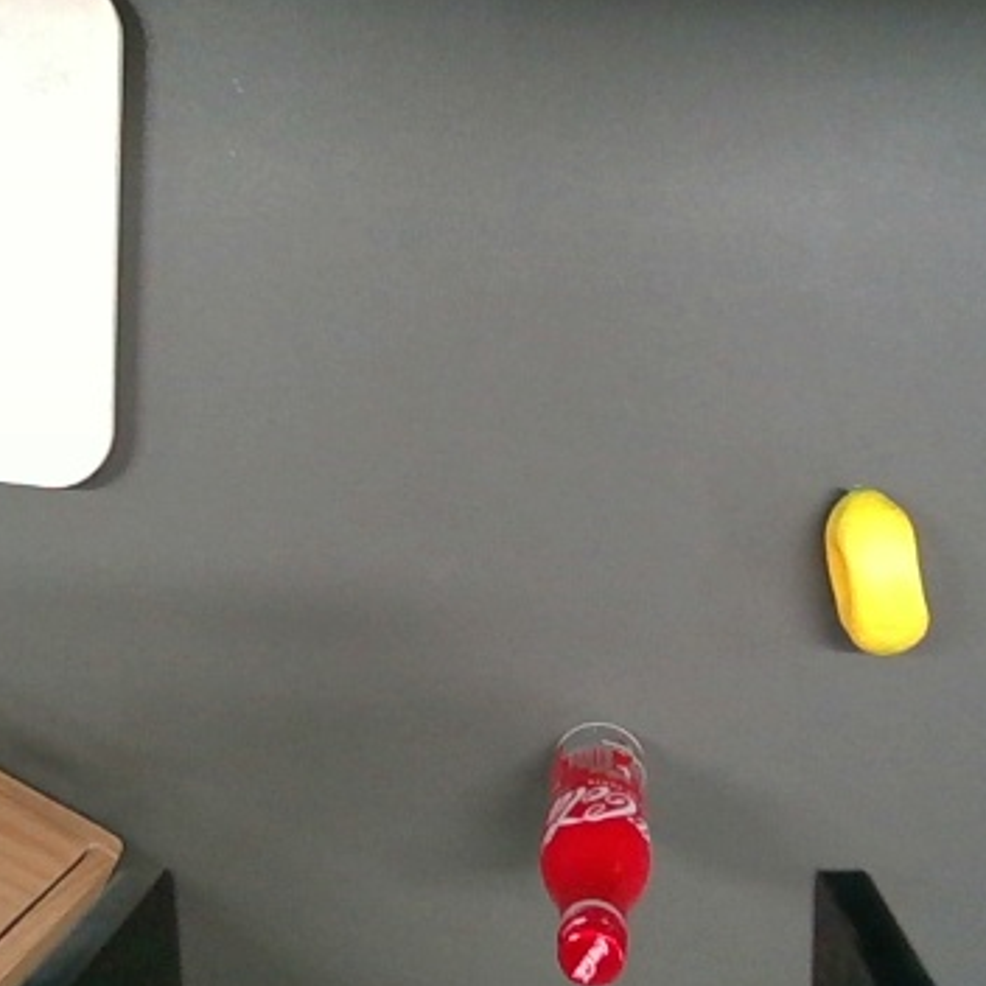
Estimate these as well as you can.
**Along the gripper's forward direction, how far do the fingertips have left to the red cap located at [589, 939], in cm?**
~25.6 cm

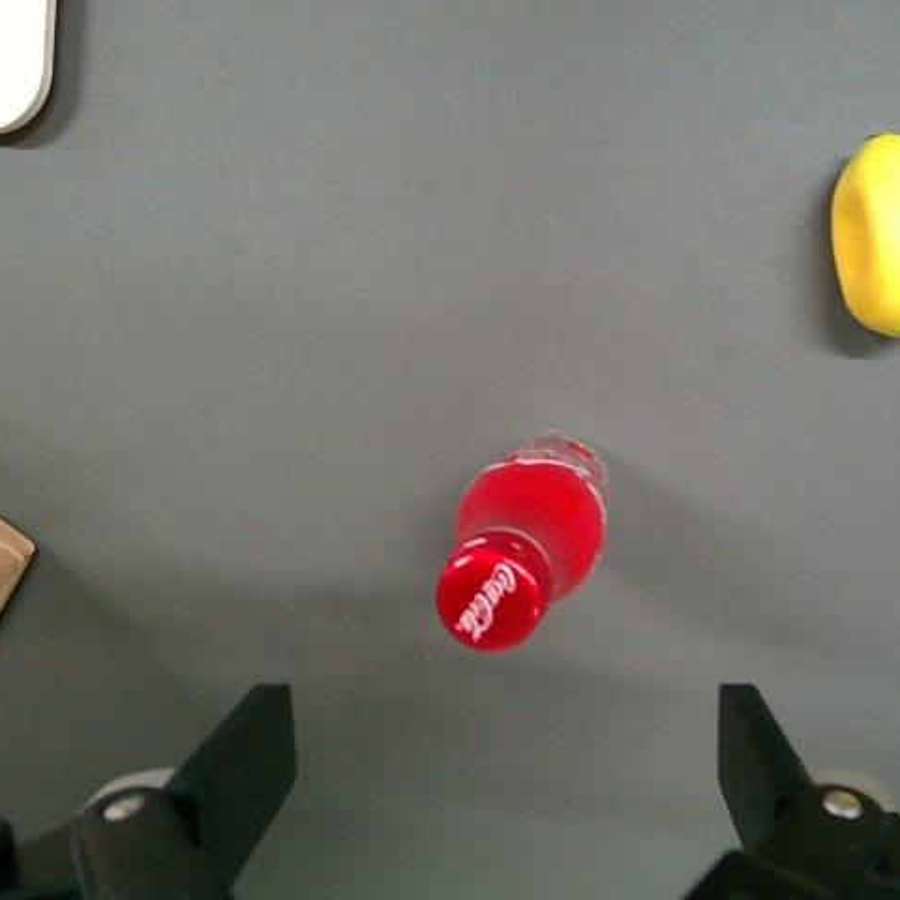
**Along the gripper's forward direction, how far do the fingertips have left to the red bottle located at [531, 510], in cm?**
~5.9 cm

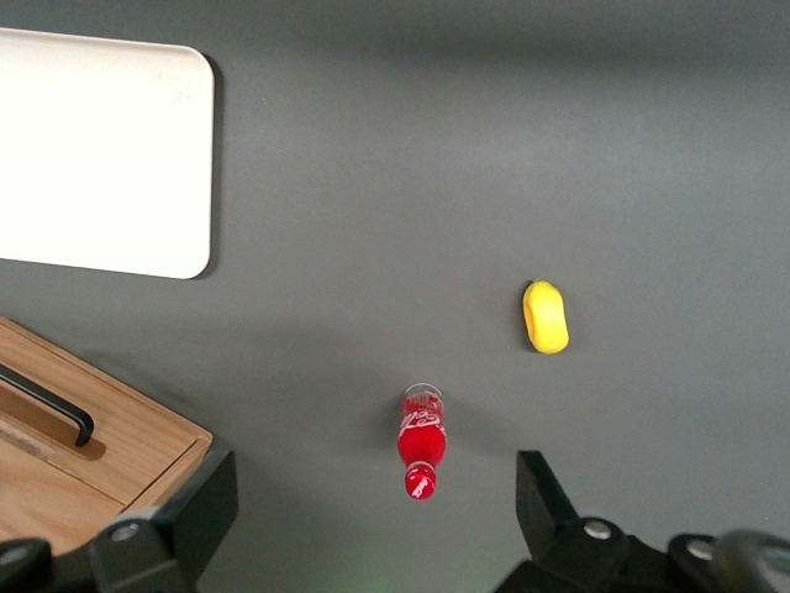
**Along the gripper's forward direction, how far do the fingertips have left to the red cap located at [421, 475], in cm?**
~26.0 cm

